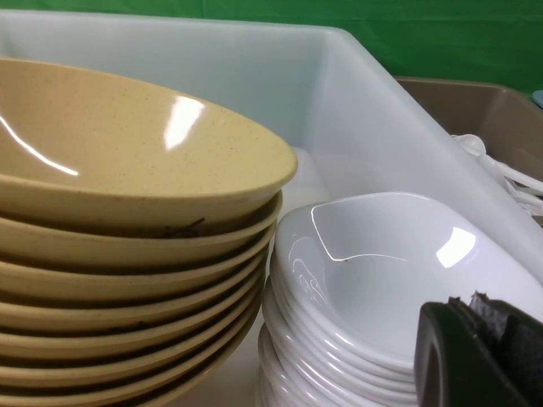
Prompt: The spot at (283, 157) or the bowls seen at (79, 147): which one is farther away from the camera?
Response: Out of the spot at (283, 157) and the bowls seen at (79, 147), the one further from the camera is the bowls seen at (79, 147).

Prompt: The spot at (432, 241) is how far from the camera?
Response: In camera coordinates, the spot at (432, 241) has a depth of 31.0 cm.

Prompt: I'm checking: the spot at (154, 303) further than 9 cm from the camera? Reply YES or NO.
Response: YES

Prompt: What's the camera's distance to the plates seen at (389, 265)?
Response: The depth of the plates seen at (389, 265) is 30.4 cm.

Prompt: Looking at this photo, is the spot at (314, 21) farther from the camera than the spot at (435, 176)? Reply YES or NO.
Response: YES

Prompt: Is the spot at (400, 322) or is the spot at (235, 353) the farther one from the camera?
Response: Of the spot at (400, 322) and the spot at (235, 353), the more remote from the camera is the spot at (235, 353).

